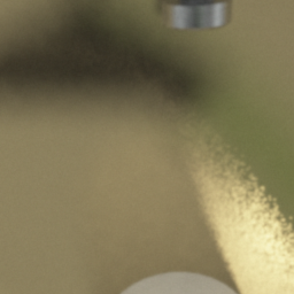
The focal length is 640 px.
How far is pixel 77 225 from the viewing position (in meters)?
0.21

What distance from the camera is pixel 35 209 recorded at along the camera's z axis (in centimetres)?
21.1

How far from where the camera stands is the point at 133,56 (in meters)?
0.19

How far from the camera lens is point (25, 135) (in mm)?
201

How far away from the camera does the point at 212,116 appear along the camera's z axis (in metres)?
0.20

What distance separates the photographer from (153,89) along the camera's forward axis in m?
0.20

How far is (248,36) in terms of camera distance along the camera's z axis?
0.19m

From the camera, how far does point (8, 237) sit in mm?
215

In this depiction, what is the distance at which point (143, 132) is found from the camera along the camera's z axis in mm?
204
